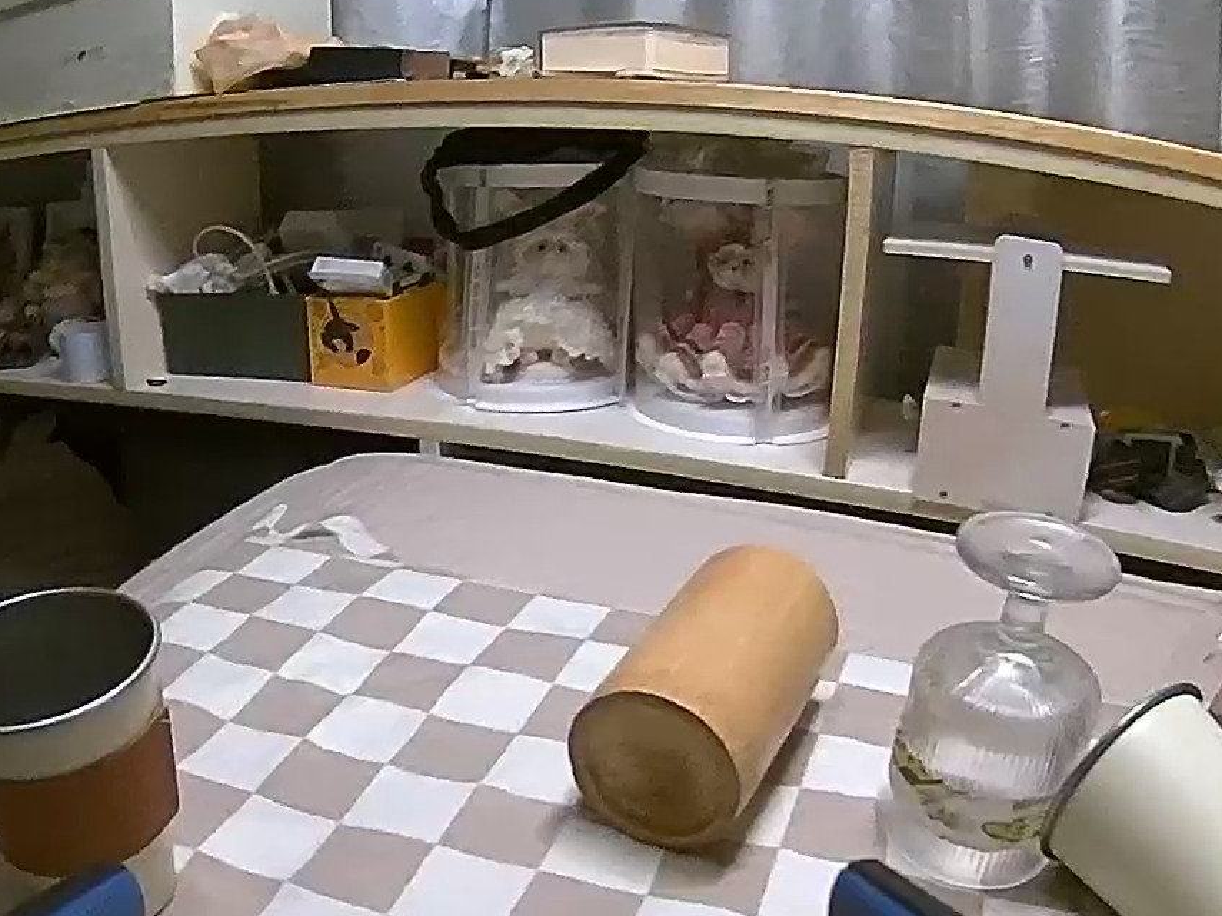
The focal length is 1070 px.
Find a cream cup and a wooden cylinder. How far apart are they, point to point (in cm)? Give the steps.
Cream cup: pixel (1195, 848), depth ≈ 28.2 cm
Wooden cylinder: pixel (705, 712), depth ≈ 34.8 cm
Difference across the image ≈ 16.0 cm
Depth difference = 34.8 - 28.2 = 6.6 cm
Total distance = √(difference across the image² + depth difference²) = √(16.0² + 6.6²) = 17.3 cm
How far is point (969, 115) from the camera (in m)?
0.599
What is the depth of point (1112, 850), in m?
0.306
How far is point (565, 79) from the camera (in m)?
0.711
